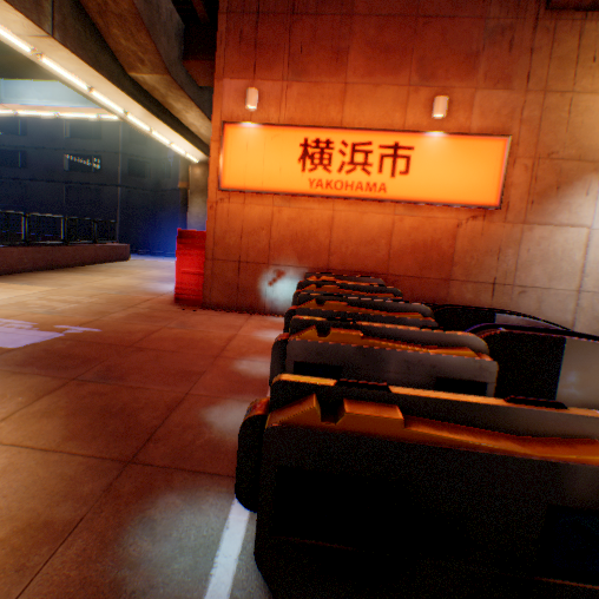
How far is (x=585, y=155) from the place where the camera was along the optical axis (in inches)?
357

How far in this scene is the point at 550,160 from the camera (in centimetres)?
911

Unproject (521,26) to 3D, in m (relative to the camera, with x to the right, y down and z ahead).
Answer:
(4.99, -6.20, 8.67)

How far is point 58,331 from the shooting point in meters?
6.62

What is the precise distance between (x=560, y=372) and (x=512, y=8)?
830 cm

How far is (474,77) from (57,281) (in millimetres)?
13301

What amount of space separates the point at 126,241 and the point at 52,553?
3716cm

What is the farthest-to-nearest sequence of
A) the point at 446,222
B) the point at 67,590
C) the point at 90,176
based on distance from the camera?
the point at 90,176 → the point at 446,222 → the point at 67,590

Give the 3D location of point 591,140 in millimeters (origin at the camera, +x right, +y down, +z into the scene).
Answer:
(6643, -3662, 9017)

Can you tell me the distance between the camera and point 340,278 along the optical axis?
30.3 feet

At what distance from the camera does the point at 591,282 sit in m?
9.52

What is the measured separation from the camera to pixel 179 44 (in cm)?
1182

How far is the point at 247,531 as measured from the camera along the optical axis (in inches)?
105

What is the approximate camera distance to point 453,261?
9.56m

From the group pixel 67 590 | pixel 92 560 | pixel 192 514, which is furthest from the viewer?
pixel 192 514

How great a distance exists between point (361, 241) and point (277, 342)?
6.15 meters

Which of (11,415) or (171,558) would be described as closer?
(171,558)

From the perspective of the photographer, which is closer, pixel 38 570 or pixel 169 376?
pixel 38 570

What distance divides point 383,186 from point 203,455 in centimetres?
760

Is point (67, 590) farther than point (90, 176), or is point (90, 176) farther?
point (90, 176)

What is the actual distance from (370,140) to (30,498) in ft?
29.4

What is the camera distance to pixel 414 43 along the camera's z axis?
28.8 ft

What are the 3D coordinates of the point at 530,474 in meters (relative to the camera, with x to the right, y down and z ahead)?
(1.12, 0.86, 1.99)
